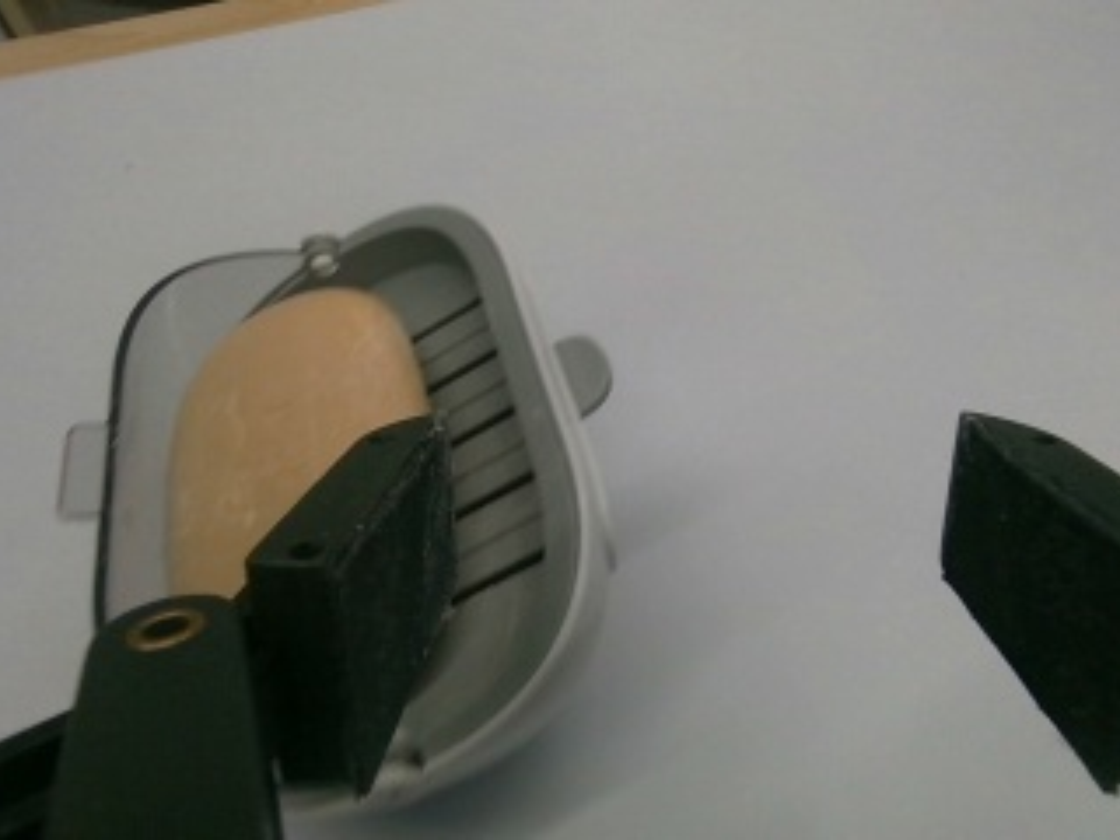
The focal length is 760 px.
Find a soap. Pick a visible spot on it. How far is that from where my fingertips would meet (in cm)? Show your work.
Where the fingertips would meet: pixel (684, 470), depth ~ 11.4 cm
Soap: pixel (306, 379), depth ~ 14.8 cm
Forward = object depth - fingertip depth = 14.8 - 11.4 = 3.4 cm
Right of the fingertips ~ -7.1 cm
Down from the fingertips ~ -1.5 cm
Total distance = sqrt(forward**2 + right**2 + down**2) = sqrt(3.4**2 + (-7.1)**2 + (-1.5)**2) = 8.0 cm
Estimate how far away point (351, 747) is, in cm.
6.8
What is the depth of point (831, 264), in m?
0.259
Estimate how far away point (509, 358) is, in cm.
16.5
